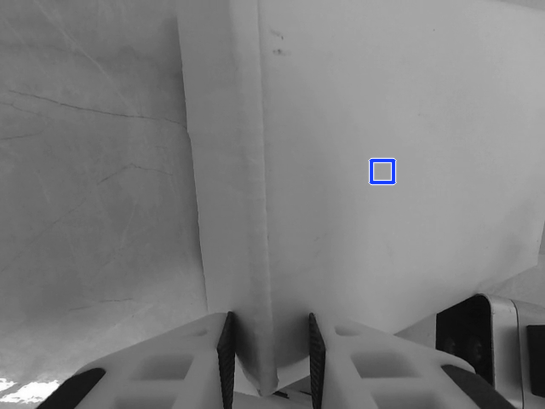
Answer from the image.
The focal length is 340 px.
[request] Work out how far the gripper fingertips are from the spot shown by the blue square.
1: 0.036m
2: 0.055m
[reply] 2: 0.055m
